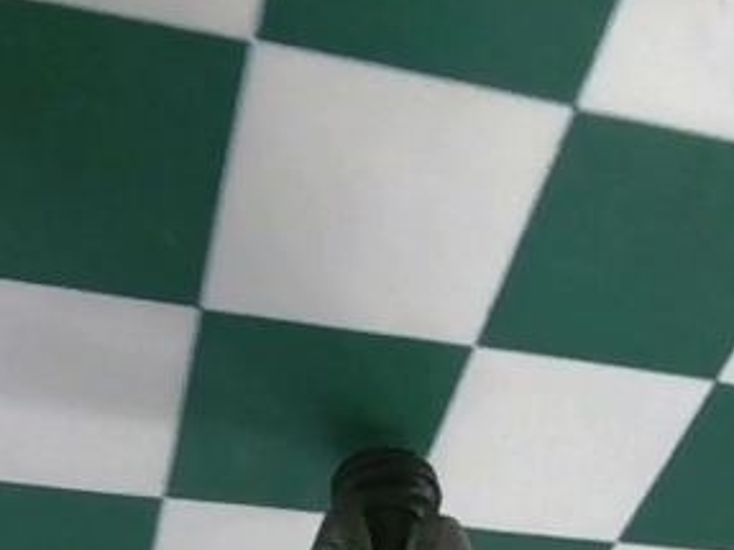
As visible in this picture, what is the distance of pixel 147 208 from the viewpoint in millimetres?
134

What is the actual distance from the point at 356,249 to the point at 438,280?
12 mm

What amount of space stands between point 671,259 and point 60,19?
79mm

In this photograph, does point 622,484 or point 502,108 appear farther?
point 622,484

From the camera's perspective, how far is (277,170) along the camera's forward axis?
0.132m

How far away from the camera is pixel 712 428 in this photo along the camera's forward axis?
16.4 cm

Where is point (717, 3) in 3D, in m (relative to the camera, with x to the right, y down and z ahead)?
(0.038, -0.029, 0.123)

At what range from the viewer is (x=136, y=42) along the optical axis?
0.398 ft

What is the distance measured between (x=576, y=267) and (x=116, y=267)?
5.8 cm

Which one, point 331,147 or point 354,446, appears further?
point 354,446

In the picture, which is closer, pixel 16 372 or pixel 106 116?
pixel 106 116

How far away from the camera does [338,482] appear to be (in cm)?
16.0

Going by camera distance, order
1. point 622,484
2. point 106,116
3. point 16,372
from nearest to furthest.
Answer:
point 106,116
point 16,372
point 622,484

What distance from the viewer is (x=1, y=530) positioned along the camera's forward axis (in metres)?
0.166

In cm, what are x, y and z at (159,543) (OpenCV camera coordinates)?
(-3.2, 4.2, 17.0)

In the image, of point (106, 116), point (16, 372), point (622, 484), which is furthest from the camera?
point (622, 484)

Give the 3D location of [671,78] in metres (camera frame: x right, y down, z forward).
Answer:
(0.035, -0.022, 0.128)

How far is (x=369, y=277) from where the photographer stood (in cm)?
14.2

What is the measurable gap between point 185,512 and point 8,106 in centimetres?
6.9

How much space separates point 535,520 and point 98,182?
87 mm

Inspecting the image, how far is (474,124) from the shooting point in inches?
5.12

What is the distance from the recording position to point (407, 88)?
0.127 metres

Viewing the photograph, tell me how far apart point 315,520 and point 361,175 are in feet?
0.204
